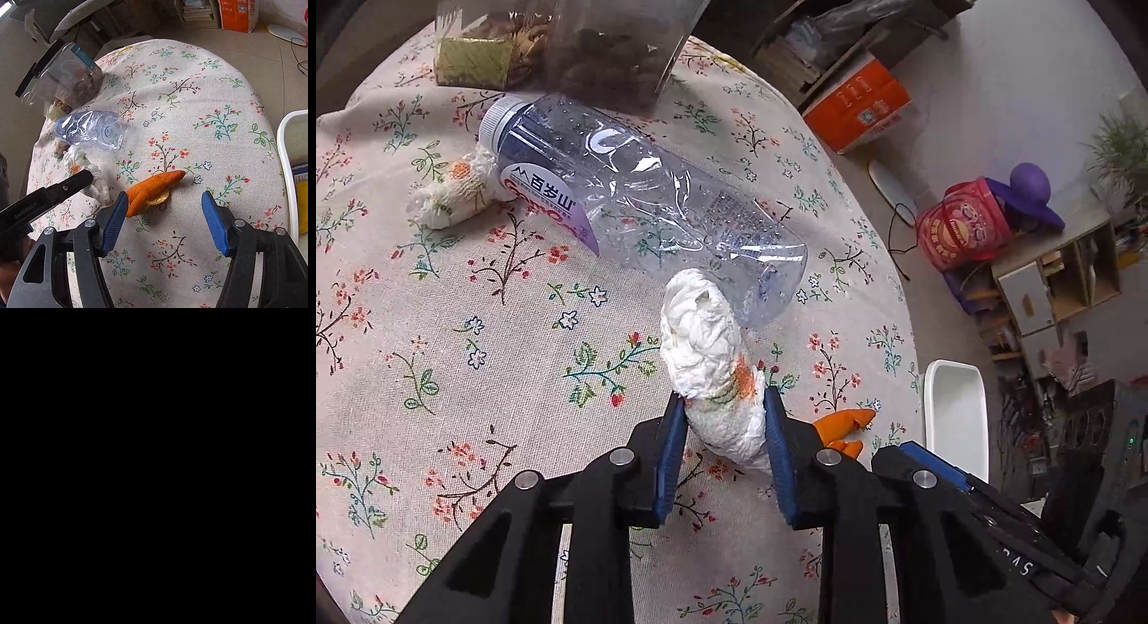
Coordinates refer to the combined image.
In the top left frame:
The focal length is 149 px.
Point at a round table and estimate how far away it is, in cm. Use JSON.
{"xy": [190, 96], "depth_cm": 18.6}
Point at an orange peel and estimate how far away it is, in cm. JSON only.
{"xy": [154, 189], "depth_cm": 14.9}
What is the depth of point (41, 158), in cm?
31.6
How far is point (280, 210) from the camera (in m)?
0.109
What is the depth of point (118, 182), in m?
0.189
